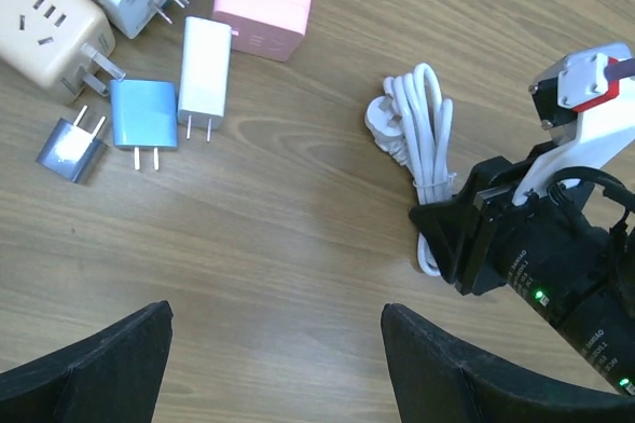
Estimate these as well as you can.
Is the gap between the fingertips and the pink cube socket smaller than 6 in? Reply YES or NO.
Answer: NO
